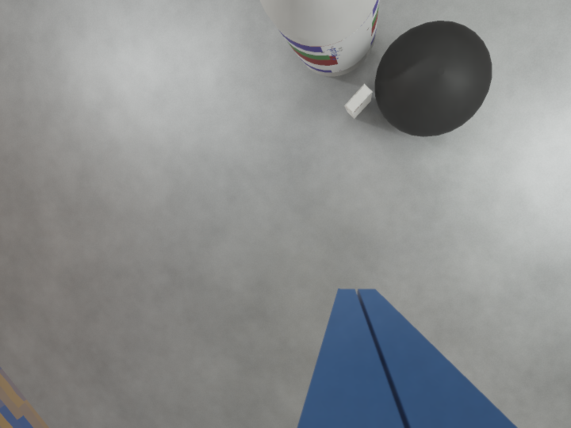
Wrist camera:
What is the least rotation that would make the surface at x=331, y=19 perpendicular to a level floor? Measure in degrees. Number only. 31
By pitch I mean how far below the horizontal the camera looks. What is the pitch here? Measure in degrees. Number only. 73
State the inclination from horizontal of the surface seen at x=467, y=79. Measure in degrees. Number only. 25
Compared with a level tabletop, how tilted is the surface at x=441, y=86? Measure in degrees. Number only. 11
